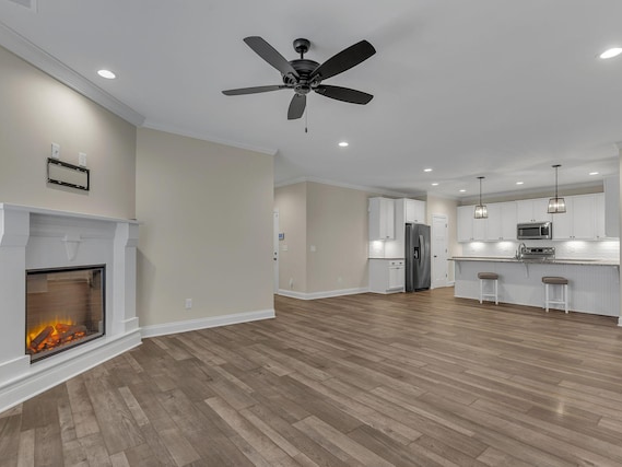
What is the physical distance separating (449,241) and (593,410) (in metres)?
7.88

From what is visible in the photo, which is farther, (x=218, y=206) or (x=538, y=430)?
(x=218, y=206)

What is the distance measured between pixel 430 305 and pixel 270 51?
574 cm

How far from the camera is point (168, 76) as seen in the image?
305 centimetres

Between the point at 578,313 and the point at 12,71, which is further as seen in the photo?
the point at 578,313

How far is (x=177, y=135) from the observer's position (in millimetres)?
4430

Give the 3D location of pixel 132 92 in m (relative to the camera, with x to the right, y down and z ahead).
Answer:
(-1.84, -1.45, 3.40)

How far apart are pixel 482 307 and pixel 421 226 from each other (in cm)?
288

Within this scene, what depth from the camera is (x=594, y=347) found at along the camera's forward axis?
3834mm

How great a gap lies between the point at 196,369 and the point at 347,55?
2.98 m

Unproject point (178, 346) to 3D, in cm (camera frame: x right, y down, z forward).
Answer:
(-153, 131, 382)

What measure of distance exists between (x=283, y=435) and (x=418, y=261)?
7.12 meters

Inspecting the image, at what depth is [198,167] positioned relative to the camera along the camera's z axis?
460 centimetres

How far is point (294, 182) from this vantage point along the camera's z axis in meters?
7.44

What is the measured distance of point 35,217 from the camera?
8.99 ft

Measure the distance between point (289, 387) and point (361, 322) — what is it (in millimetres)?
2555

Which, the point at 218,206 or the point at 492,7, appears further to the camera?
the point at 218,206

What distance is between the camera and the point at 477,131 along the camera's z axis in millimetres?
4445

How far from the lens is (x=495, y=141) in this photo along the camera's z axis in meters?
4.85

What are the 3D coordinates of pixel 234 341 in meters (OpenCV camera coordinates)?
(-0.93, 1.32, 3.99)

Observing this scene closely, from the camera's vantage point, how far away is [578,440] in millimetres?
1991

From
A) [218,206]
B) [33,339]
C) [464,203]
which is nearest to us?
[33,339]

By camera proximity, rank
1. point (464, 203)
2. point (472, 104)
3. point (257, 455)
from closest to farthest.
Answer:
point (257, 455) < point (472, 104) < point (464, 203)
